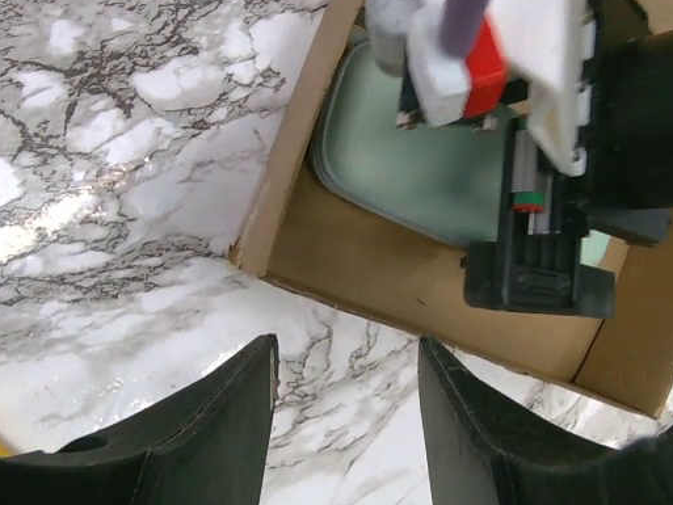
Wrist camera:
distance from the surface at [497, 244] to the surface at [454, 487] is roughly 8.8 centimeters
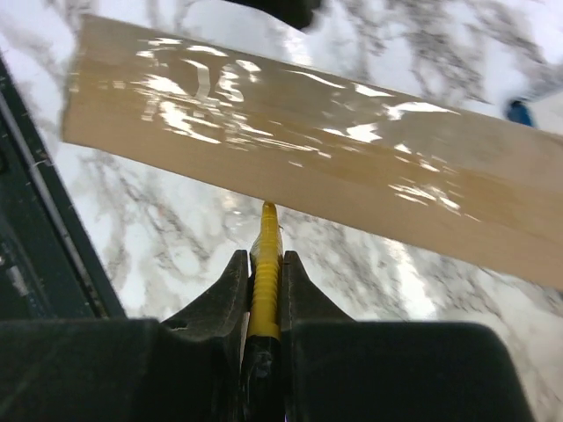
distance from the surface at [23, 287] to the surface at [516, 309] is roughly 52.4 centimeters
